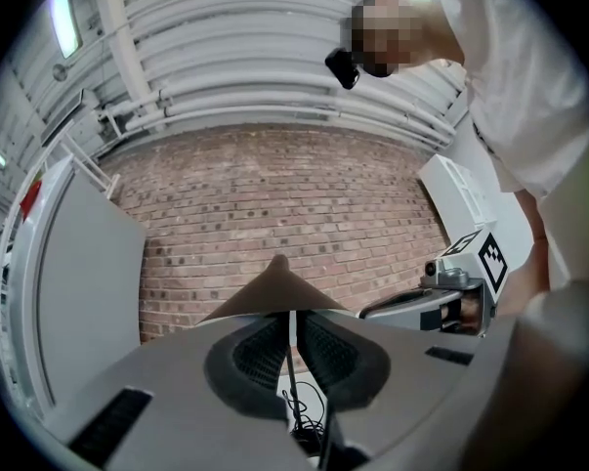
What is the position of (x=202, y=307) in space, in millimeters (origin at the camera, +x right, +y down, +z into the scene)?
(-430, 340, 584)

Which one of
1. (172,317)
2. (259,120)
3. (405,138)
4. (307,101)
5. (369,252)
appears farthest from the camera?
(405,138)

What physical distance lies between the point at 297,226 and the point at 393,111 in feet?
5.319

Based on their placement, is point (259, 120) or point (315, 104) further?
point (259, 120)

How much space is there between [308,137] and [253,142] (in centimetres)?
46.7

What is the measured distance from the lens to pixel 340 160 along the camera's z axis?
1.057 m

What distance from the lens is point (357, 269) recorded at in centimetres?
75.3

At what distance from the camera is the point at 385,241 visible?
838 millimetres

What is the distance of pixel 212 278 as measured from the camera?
2.095 ft

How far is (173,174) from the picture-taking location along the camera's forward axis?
824mm

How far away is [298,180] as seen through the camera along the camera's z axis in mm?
920

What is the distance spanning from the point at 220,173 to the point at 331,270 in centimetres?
91.1

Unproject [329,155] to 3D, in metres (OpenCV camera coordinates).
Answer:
(0.279, -0.627, 1.061)

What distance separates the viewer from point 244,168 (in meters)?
0.904

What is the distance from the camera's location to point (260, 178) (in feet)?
2.910

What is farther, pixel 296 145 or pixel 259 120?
pixel 259 120

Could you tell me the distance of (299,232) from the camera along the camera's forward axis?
2.583ft

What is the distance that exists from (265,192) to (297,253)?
417 mm

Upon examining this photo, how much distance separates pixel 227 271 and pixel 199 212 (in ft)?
1.264

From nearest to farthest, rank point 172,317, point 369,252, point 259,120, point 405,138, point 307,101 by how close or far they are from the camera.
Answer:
point 172,317, point 369,252, point 307,101, point 259,120, point 405,138

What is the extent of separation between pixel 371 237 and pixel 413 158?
4.459 ft

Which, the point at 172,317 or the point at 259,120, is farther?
the point at 259,120

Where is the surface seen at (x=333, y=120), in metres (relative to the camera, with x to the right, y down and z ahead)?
(0.403, -1.167, 1.247)
